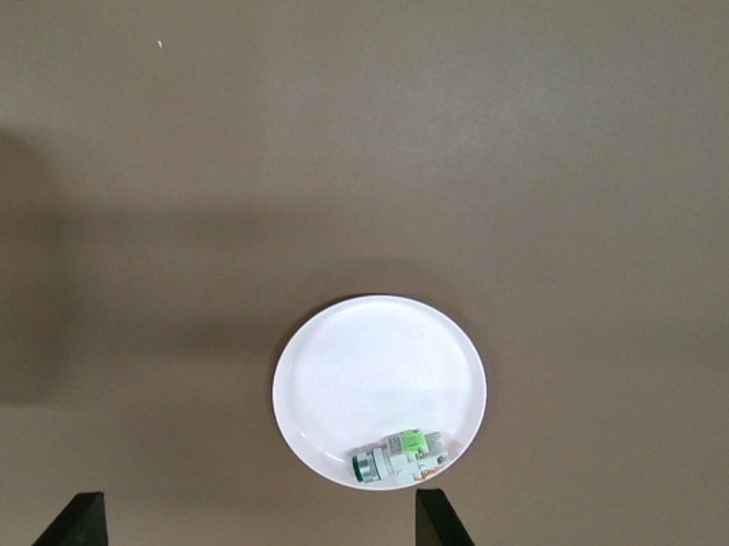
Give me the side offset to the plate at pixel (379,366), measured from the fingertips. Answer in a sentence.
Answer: The left/right displacement of the plate at pixel (379,366) relative to the tool tip is 88 mm right.
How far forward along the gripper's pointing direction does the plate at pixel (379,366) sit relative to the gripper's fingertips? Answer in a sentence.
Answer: Looking down the gripper's axis, the fingertips are behind the plate at pixel (379,366) by 301 mm.
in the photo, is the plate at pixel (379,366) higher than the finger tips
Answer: Yes.
